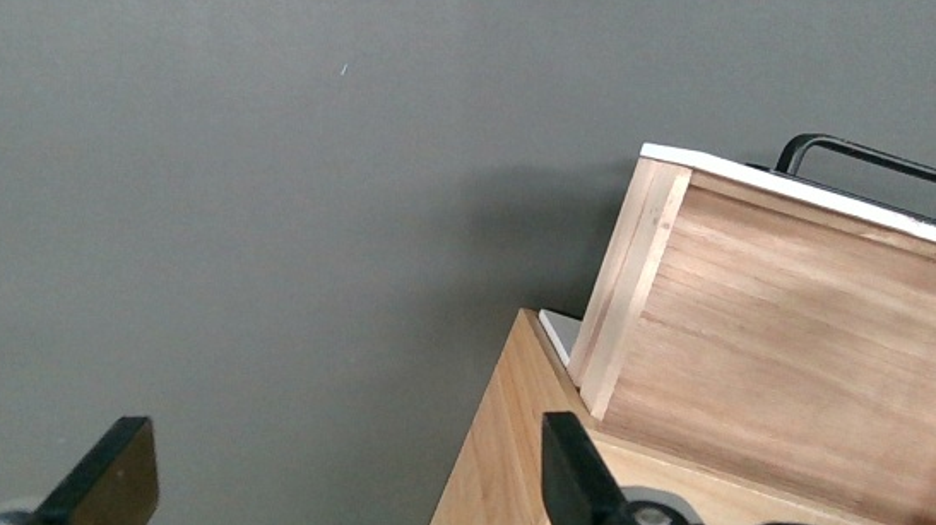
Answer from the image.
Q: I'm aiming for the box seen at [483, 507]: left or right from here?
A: right
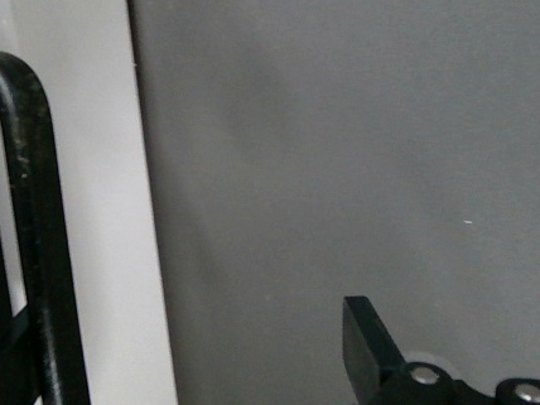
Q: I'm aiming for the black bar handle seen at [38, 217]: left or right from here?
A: left
